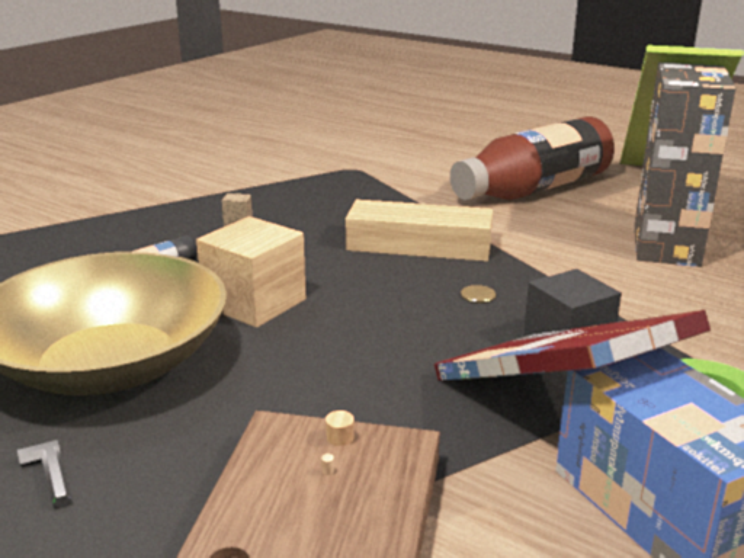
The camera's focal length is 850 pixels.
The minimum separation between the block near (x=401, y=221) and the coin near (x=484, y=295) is 4.2 centimetres.
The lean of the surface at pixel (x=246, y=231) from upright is 90°.
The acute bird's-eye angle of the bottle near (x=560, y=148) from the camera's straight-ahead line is 53°.
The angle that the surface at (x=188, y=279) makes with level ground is 60°.
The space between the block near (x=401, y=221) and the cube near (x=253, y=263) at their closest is 7.3 centimetres.
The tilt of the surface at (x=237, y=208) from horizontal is 88°.
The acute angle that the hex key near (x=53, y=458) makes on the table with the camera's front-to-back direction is 26°.
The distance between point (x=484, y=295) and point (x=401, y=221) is 8.6 centimetres.
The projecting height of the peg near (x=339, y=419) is 1.0 centimetres.
